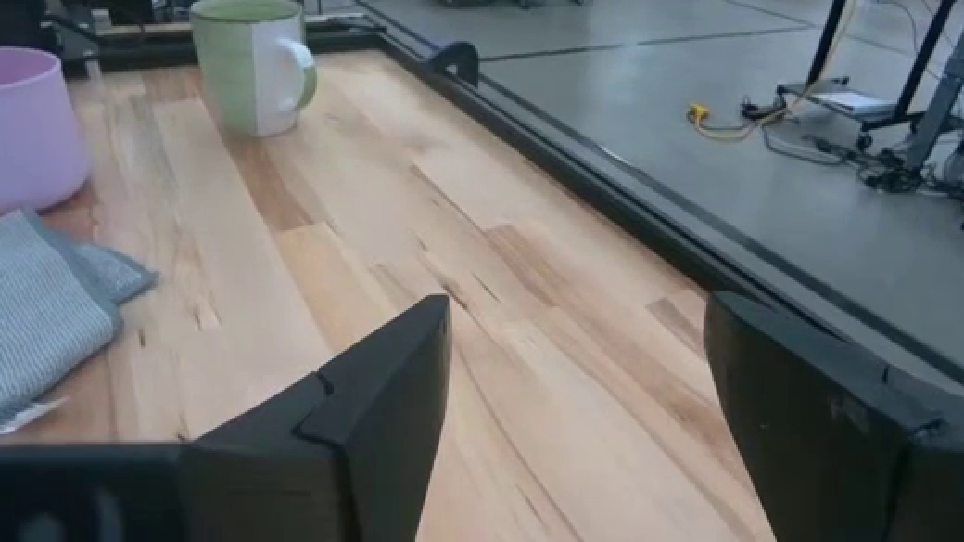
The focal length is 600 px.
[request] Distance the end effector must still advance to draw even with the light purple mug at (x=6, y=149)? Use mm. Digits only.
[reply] 256
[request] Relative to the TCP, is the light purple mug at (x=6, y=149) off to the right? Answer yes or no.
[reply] No
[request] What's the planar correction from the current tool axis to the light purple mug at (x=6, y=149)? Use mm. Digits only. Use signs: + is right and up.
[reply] [-324, -37]
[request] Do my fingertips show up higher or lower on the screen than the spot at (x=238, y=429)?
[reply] Higher
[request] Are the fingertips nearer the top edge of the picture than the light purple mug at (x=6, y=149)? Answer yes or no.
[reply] No
